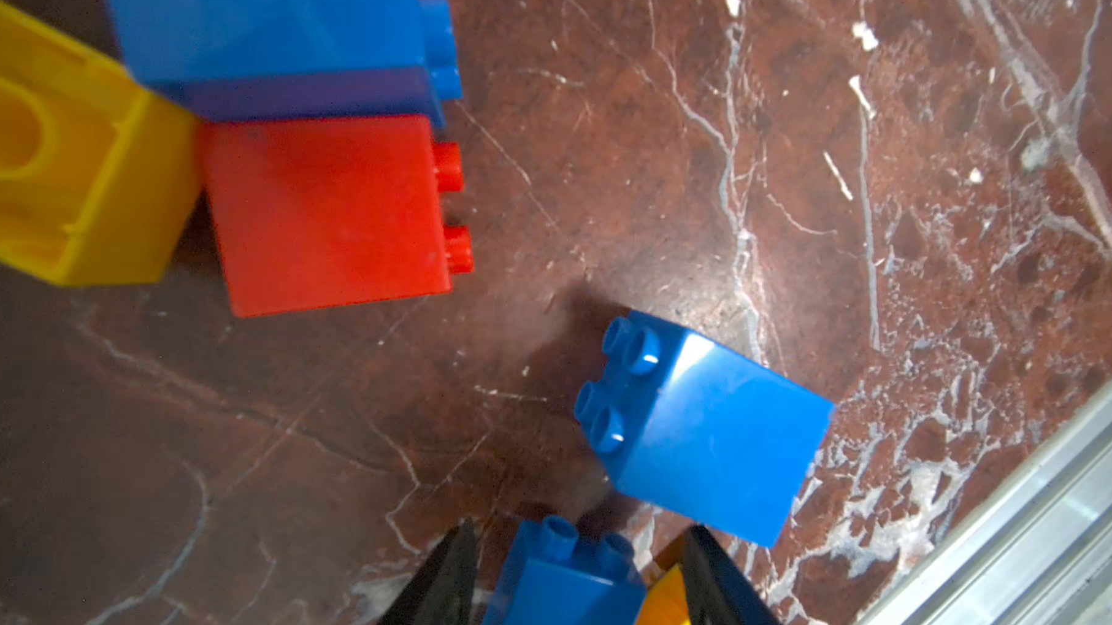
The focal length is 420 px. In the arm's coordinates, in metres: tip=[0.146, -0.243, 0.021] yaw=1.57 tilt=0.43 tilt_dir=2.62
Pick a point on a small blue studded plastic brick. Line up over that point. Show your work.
Small blue studded plastic brick: at (552, 599)
Spot straight below the gripper: (572, 540)
Gap right in the picture: about -0.006 m
Gap up in the picture: about -0.011 m
Picture right, in the arm's axes = (cos(yaw), sin(yaw)) = (cos(1.57), sin(1.57)) = (0.001, 1.000)
Picture up, in the arm's axes = (-sin(yaw), cos(yaw)) = (-1.000, 0.001)
Move = gap right * picture right + gap up * picture up = -0.006 * (0.001, 1.000) + (-0.011) * (-1.000, 0.001) = (0.011, -0.006) m
Target = tip + move = (0.146, -0.243) + (0.011, -0.006) = (0.157, -0.249) m
Distance to move = sqrt(0.011^2 + (-0.006)^2) = 0.013 m
Lined up already (within 0.02 m)? 0.013 < 0.02, so yes
